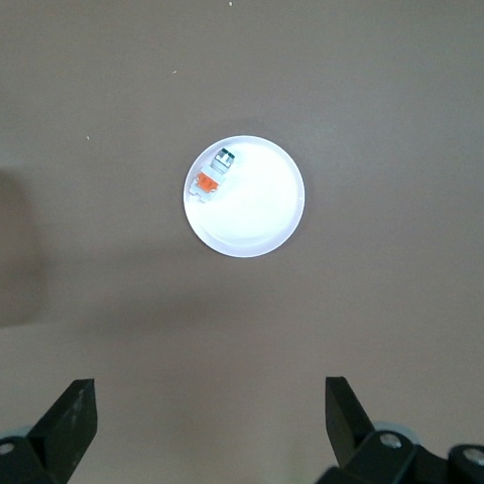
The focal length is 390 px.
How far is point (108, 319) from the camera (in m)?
0.640
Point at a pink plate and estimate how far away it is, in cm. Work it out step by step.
Location: (244, 197)
Endpoints: (244, 135), (244, 257)
Apparent span = 257 - 135 = 122 px
Real span: about 18.6 cm
Depth = focal length * real span / apparent span = 390 * 18.6 / 122 = 59.5 cm
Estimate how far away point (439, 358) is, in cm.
63.8
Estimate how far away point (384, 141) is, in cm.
59.5
